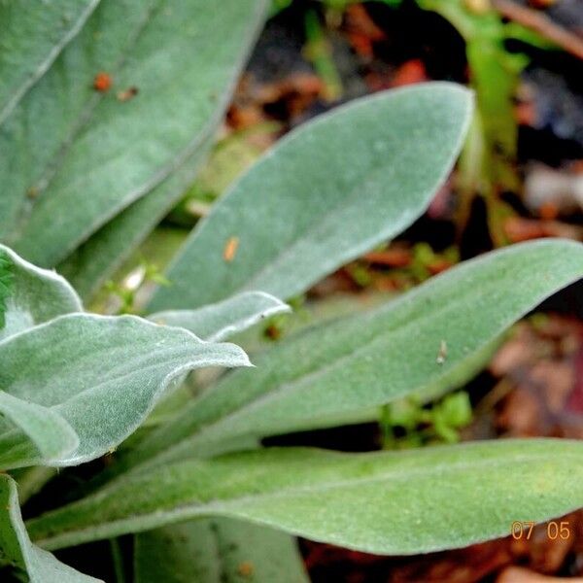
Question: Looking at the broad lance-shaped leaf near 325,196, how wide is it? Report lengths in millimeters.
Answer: 29 millimeters.

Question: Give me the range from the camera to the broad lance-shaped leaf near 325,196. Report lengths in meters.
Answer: 0.288 meters.

